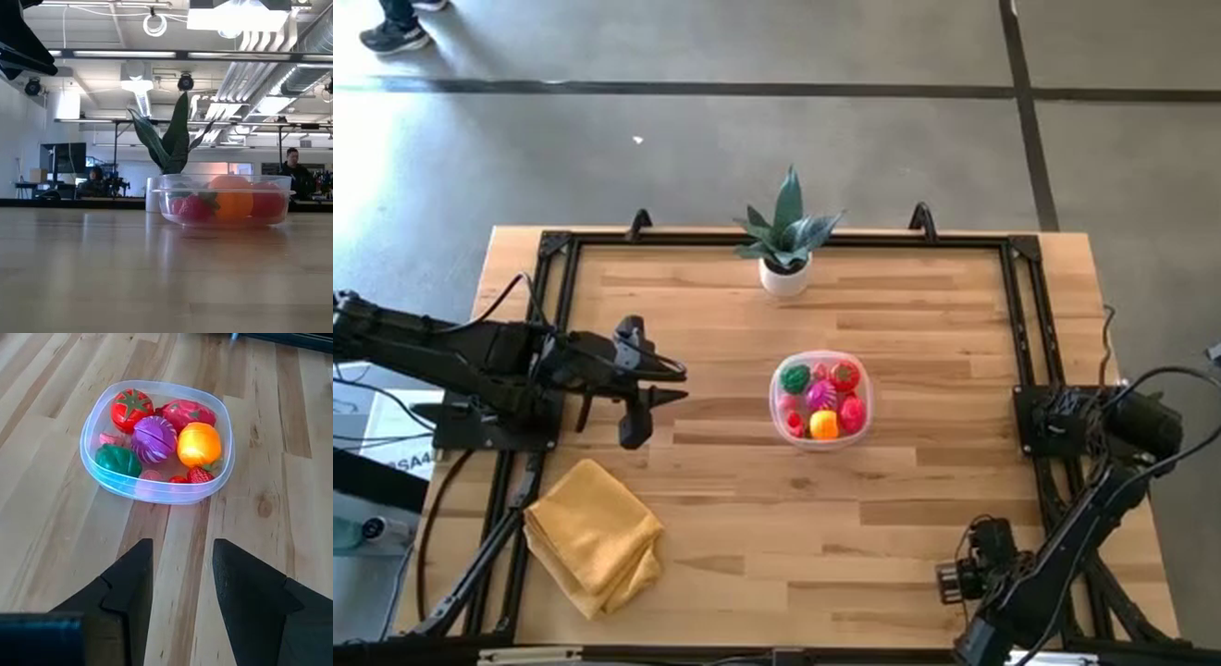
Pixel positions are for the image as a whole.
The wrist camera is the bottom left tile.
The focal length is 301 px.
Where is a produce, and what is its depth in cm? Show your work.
Position in the image: (164, 438)
Opposite edges: (153, 416), (153, 462)
Apparent size = 462 - 416 = 46 px
Real size ≈ 5.3 cm
Depth = focal length × real size / apparent size = 301 × 5.3 / 46 = 34.7 cm
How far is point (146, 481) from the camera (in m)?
0.301
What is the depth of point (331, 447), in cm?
41.7
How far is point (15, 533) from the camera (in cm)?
29.8
